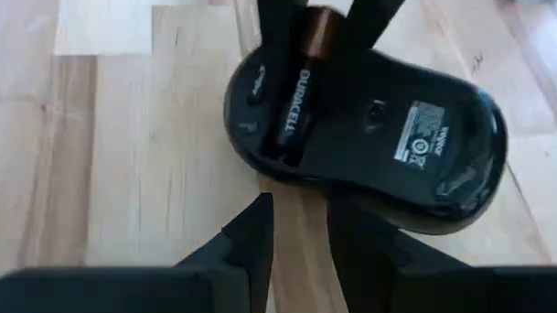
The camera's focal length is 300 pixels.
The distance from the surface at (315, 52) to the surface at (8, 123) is thirteen centimetres.
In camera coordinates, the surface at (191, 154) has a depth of fourteen centimetres.
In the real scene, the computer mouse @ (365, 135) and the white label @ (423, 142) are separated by two centimetres, point to point.
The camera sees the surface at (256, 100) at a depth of eleven centimetres.
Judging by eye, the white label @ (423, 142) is eleven centimetres from the camera.
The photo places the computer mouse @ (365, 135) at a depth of eleven centimetres.
